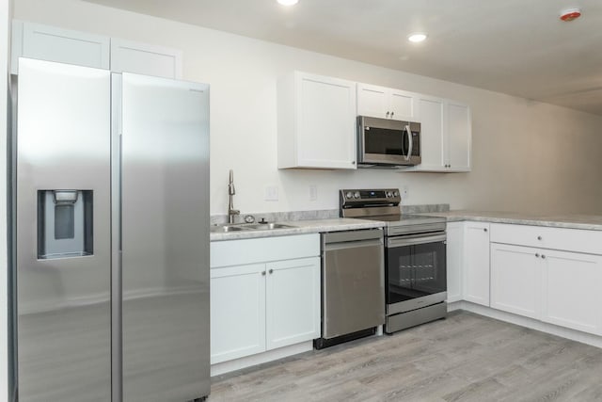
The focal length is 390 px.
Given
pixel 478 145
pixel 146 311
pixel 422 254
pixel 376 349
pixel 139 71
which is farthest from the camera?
pixel 478 145

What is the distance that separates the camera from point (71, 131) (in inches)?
68.8

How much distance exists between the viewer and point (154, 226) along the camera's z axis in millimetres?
1951

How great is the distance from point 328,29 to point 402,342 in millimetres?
2451

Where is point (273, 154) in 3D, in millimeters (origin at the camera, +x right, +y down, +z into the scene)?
(-235, -390, 3297)

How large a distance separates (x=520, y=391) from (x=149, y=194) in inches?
90.8

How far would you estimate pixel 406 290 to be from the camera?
3186 mm

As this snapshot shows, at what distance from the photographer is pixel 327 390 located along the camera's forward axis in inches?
88.2

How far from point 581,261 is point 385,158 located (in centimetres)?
165

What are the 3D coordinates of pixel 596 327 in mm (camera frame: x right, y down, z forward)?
(2100, 895, 2766)

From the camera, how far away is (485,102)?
4914 millimetres

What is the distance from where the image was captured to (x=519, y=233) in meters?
3.21

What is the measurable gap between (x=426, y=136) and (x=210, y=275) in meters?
2.62

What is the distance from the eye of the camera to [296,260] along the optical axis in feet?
8.71

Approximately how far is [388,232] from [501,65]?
225cm

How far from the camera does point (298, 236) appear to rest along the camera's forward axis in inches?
105

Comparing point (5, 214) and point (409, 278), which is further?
point (409, 278)

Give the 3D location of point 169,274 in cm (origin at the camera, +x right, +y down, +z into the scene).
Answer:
(-67, 38, 199)

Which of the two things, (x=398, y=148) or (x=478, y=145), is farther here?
(x=478, y=145)

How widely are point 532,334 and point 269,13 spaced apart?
10.3 feet

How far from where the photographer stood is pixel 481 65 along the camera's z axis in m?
3.93

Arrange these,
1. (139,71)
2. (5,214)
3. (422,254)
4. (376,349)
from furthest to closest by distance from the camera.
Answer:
(422,254)
(376,349)
(139,71)
(5,214)

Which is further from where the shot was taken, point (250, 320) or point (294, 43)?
point (294, 43)
